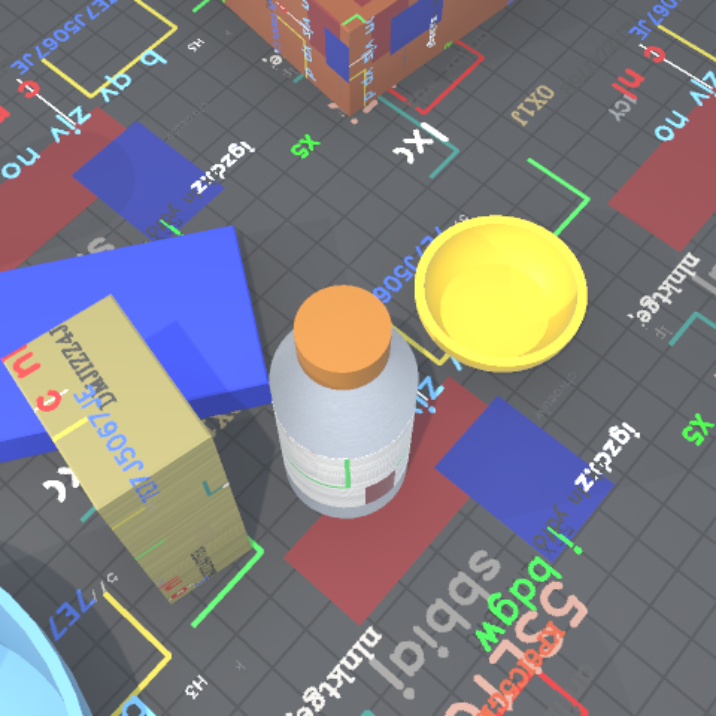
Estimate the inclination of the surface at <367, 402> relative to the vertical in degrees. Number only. 27
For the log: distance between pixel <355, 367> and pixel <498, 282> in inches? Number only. 6.4
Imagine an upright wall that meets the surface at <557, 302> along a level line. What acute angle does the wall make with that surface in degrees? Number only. 36
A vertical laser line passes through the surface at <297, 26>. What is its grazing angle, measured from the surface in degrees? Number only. 0
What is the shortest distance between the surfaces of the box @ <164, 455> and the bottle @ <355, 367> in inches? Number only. 1.0
